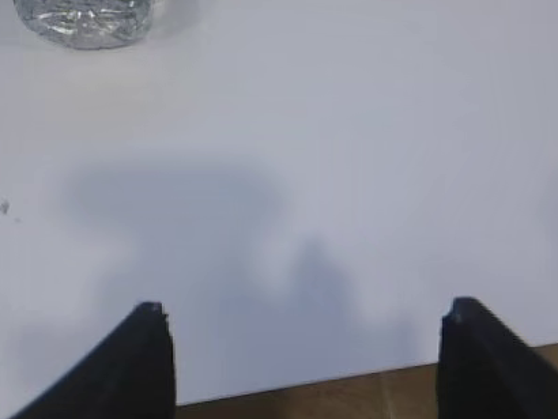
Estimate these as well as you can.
Could you estimate how far pixel (334, 369) is from the camera? Answer: 11.4in
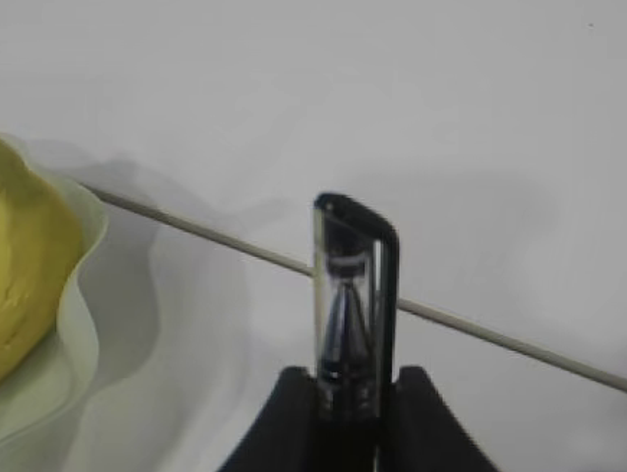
Could you estimate how far pixel (180, 246) is from the camera? Answer: 13.9in
